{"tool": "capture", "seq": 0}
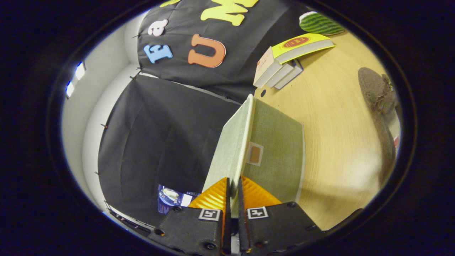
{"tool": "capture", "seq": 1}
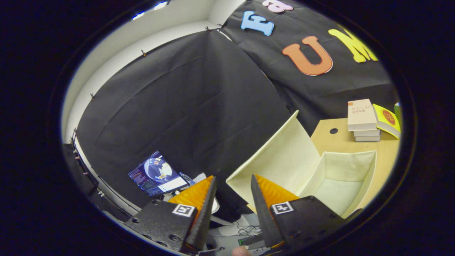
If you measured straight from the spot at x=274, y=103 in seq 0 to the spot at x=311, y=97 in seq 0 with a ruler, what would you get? approximately 8.6 inches
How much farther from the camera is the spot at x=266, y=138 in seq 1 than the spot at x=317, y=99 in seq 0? 22.5 inches
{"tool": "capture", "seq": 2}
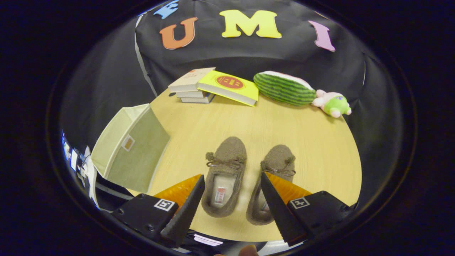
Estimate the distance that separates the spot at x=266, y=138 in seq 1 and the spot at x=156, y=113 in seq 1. approximately 32.6 inches
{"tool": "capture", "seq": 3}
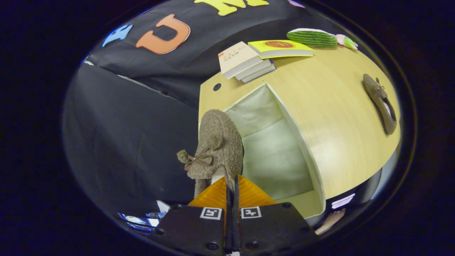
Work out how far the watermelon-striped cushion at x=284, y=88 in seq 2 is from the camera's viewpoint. approximately 16.4 inches
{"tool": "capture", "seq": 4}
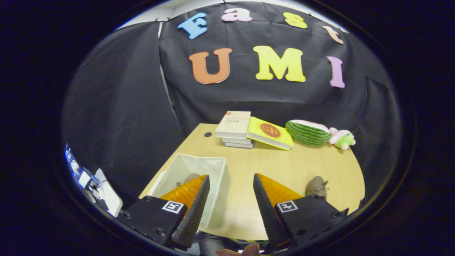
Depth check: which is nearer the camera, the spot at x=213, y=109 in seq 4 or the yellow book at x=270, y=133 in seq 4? the yellow book at x=270, y=133 in seq 4
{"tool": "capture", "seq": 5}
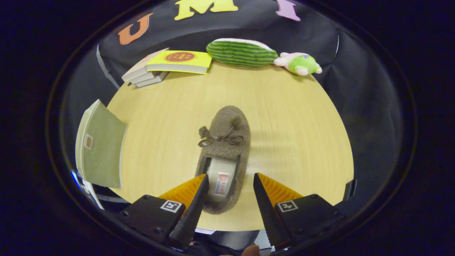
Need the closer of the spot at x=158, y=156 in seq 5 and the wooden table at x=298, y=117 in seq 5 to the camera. the spot at x=158, y=156 in seq 5
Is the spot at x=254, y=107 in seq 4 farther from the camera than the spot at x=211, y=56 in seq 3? yes
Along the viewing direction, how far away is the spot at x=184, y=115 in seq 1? approximately 28.3 inches
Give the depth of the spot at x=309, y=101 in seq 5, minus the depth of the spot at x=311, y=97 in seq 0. 2.9 inches
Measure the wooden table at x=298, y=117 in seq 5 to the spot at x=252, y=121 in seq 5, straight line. approximately 6.0 inches
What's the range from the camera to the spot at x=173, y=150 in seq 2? approximately 13.6 inches
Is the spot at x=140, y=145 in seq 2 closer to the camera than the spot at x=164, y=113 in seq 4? yes
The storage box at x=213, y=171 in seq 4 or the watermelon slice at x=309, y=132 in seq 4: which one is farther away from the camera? the watermelon slice
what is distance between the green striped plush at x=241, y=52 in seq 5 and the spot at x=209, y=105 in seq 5 approximately 10.7 inches
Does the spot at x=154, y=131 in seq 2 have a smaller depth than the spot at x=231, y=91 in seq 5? yes
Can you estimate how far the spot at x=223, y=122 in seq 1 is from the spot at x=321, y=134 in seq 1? approximately 25.8 inches
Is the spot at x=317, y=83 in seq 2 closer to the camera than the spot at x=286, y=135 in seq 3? no
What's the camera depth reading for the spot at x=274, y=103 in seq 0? approximately 19.1 inches
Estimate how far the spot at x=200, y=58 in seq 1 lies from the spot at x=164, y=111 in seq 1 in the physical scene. approximately 20.9 inches
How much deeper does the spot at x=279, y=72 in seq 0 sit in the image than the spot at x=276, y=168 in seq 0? approximately 7.6 inches
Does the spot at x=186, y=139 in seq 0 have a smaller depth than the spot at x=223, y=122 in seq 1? no
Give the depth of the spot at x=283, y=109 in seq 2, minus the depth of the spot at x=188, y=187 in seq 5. 14.4 inches
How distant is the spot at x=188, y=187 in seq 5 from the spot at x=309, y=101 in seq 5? approximately 18.4 inches
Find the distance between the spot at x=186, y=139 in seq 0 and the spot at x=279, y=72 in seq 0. approximately 33.8 inches
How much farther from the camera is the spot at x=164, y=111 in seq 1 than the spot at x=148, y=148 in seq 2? 16.0 inches
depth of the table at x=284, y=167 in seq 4 approximately 18.9 inches
